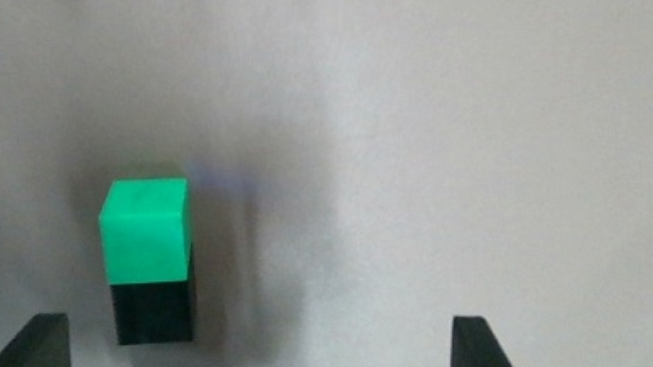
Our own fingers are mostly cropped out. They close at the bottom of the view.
Need to know: does aligning with the green cube require a leftward move of the jaws?
(A) Yes
(B) No
A
Project the fingertip-to-green cube vector onto the approach axis: how long is it?
(A) 17.8 centimeters
(B) 8.7 centimeters
B
